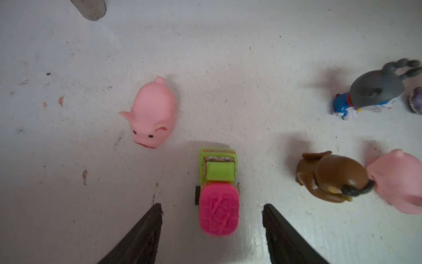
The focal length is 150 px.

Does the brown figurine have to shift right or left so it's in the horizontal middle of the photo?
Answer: left
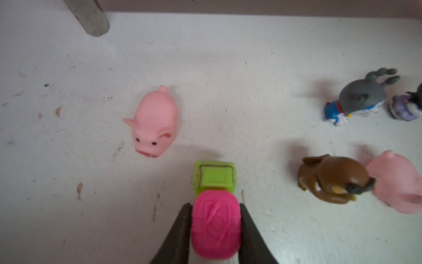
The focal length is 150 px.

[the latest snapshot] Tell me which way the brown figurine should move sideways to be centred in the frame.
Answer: left
